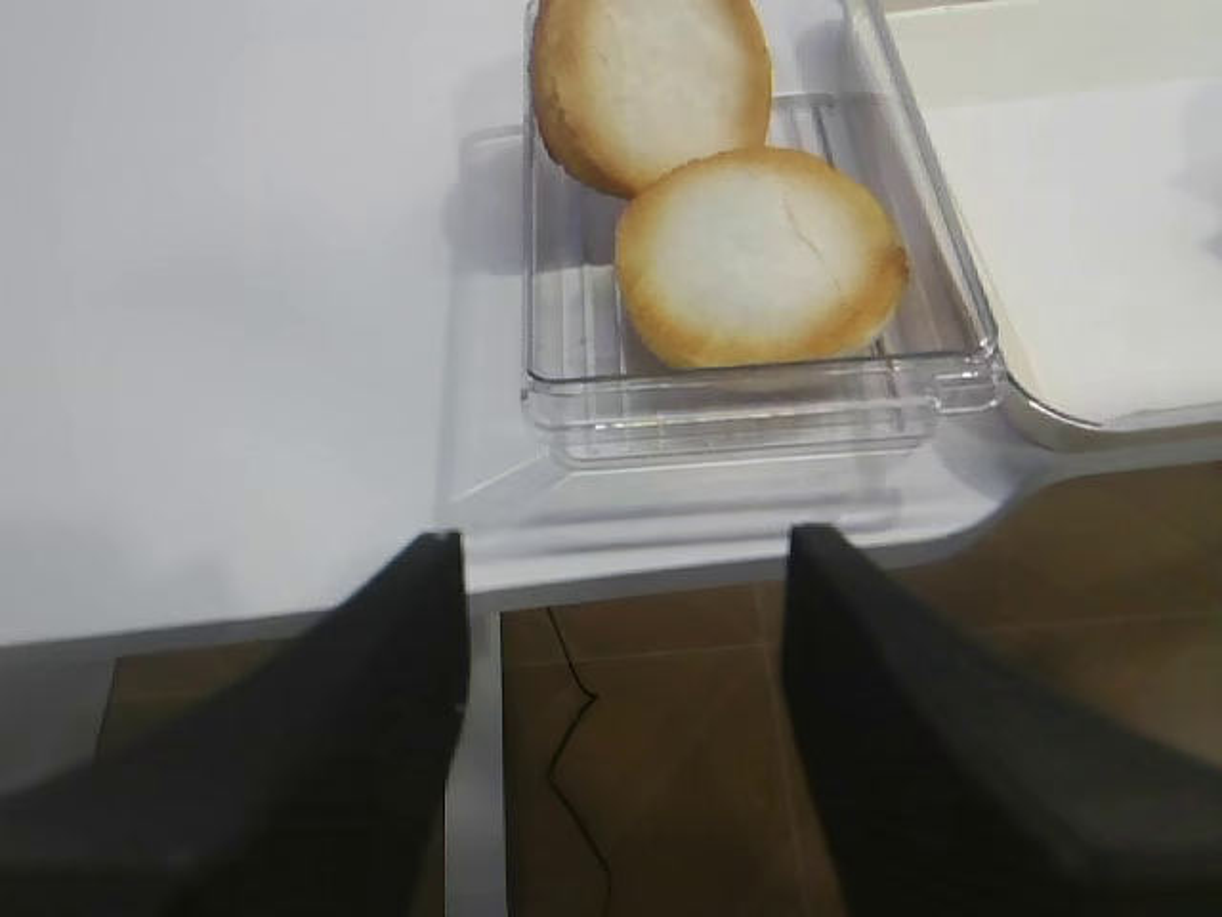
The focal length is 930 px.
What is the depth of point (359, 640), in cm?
8.8
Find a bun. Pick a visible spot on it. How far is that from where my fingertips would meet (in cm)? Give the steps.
Where the fingertips would meet: at (621, 630), depth: about 12.1 cm
Bun: at (757, 256), depth: about 30.5 cm
Forward = object depth - fingertip depth = 30.5 - 12.1 = 18.4 cm
Right of the fingertips: about 4.6 cm
Down from the fingertips: about -7.9 cm
Total distance = sqrt(forward^2 + right^2 + down^2) = sqrt(18.4^2 + 4.6^2 + (-7.9)^2) = 20.5 cm
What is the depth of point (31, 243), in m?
0.385
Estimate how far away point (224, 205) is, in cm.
39.0
